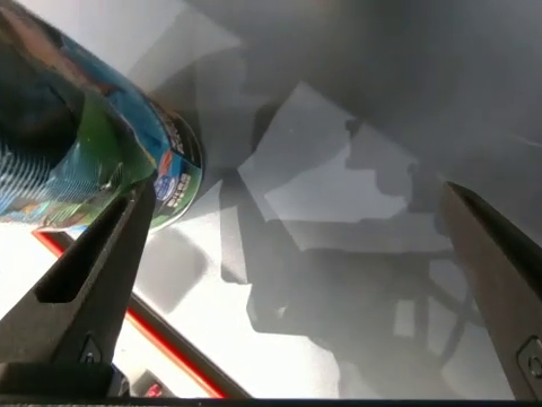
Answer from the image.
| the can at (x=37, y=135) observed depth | 0.082 m |
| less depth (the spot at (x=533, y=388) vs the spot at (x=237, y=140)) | the spot at (x=533, y=388) |
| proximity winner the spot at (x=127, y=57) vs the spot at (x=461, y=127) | the spot at (x=461, y=127) |
